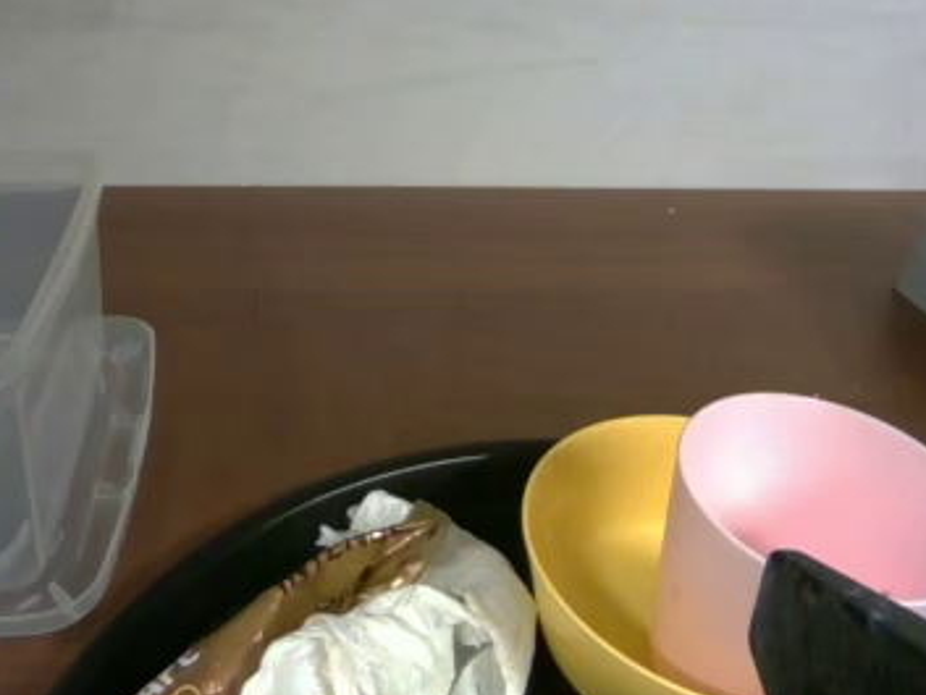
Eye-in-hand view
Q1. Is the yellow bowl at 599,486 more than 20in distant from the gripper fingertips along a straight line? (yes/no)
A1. no

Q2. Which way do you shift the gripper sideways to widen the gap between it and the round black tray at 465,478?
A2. left

